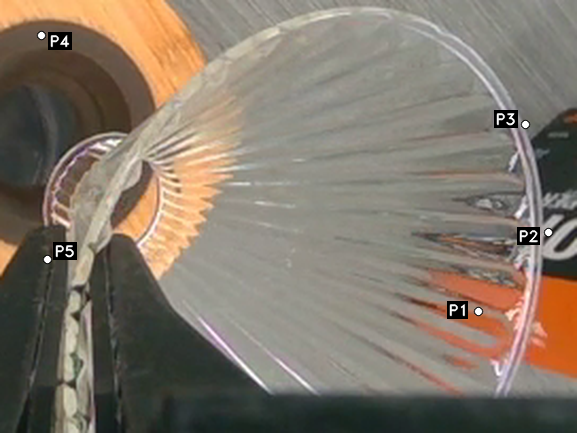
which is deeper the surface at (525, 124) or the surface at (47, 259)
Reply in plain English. The surface at (525, 124) is further.
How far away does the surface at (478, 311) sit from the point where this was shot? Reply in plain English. The depth is 20 cm.
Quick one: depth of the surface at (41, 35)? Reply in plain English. It's about 23 cm away.
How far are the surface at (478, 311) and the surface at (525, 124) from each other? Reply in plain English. Looks like 33 cm.
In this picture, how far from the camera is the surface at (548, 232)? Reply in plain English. Around 43 cm.
